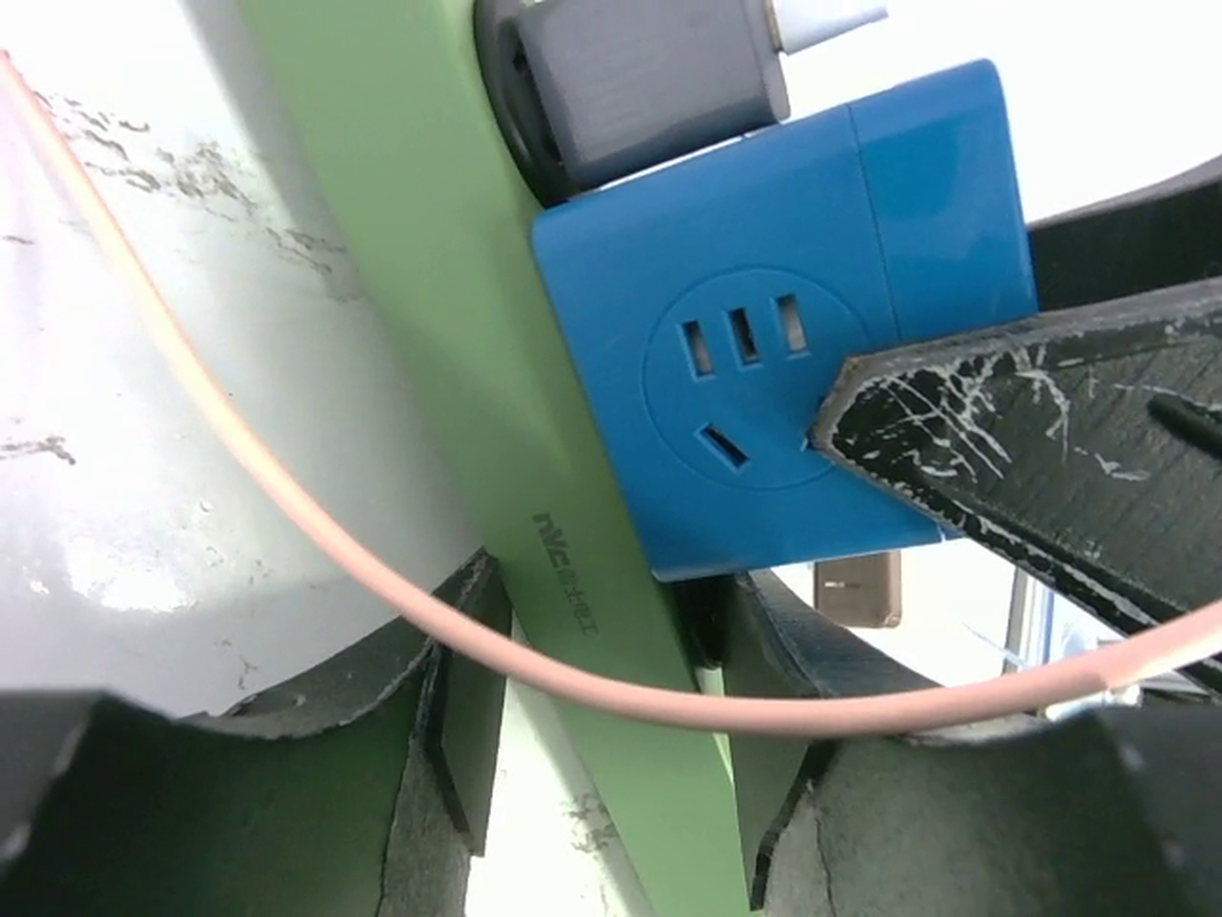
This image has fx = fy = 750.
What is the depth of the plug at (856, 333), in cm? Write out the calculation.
True size ~ 5.6 cm
Edges: (596, 419), (1031, 276)
Size in pixels = sqrt((1031 - 596)**2 + (419 - 276)**2) = 458 px
Depth = focal length * true size / size in pixels = 750 * 5.6 / 458 = 9.2 cm
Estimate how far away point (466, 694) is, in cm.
7.6
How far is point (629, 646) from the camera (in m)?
0.128
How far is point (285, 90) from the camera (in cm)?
10.7
